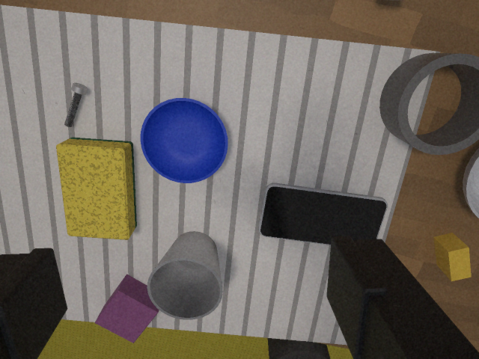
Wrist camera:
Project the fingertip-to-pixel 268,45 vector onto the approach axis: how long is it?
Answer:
28.5cm
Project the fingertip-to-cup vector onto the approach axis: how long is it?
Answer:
27.2cm
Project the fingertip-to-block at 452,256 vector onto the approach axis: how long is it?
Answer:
24.1cm
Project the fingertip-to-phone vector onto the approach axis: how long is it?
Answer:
27.5cm
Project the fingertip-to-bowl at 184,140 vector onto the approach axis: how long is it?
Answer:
28.8cm
